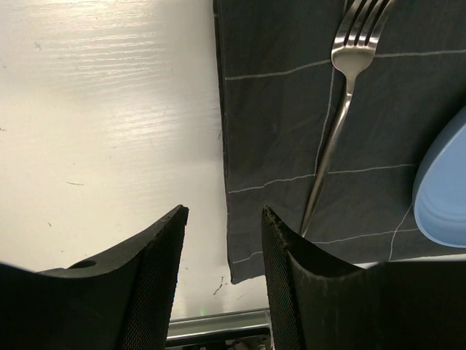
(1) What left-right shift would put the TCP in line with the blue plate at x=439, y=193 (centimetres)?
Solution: Best guess: 18.8 cm to the right.
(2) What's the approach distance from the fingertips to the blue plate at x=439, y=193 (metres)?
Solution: 0.068 m in the pointing direction.
